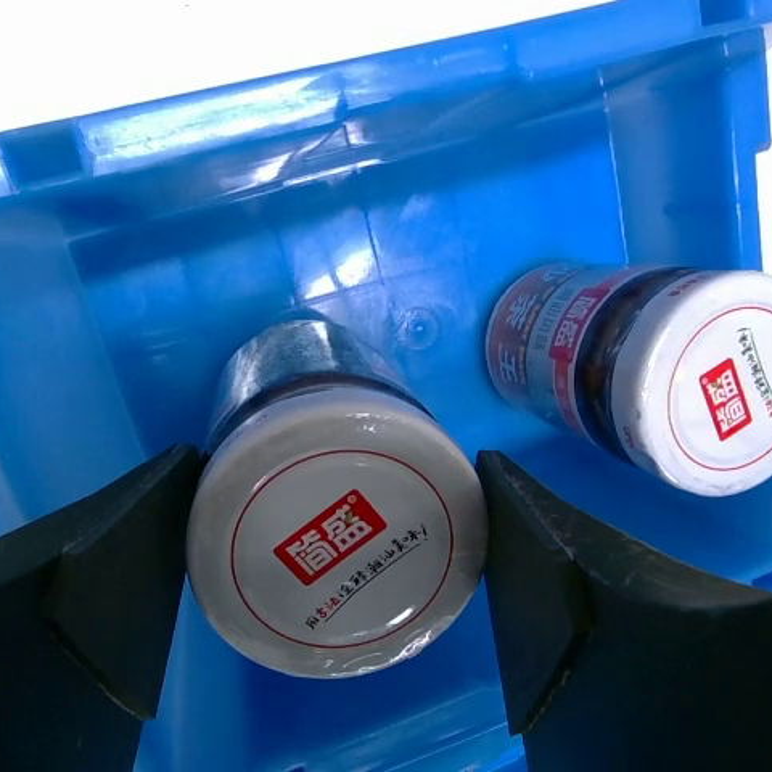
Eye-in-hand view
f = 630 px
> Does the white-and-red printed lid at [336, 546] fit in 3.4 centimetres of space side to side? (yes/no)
no
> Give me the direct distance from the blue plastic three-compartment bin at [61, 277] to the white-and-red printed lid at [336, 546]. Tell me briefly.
Around 12.3 centimetres.
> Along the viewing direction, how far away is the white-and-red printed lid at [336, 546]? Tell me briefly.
I'd estimate 12.1 centimetres.
